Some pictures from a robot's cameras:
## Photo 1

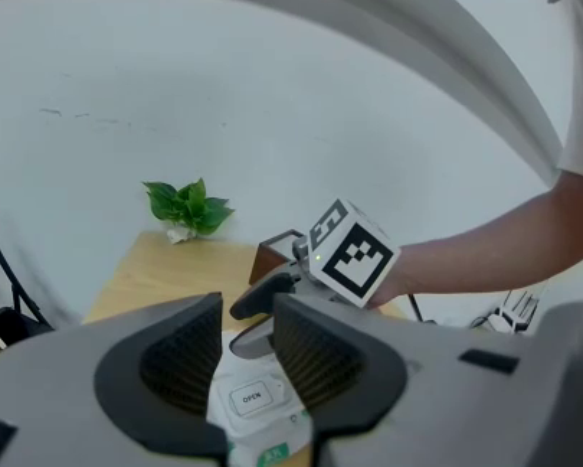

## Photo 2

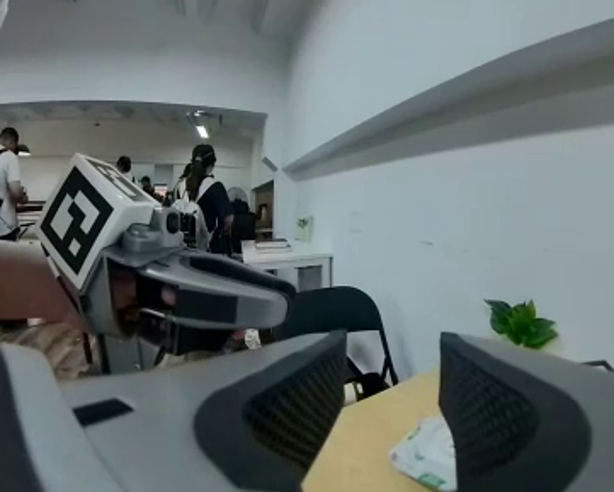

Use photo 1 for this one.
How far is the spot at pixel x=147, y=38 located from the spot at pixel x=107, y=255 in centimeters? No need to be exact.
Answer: 60
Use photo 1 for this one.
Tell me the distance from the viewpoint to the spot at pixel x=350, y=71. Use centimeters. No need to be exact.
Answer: 46
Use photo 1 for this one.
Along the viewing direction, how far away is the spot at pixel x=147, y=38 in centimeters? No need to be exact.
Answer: 30
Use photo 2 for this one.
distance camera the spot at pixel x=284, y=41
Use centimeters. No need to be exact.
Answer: 291
